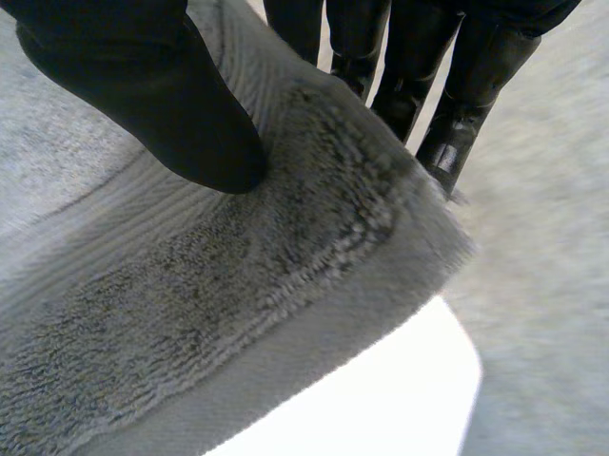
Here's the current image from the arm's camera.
In camera coordinates, the spot at pixel (470, 204) has a depth of 0.640 m.
The depth of the spot at pixel (448, 296) is 0.693 m.
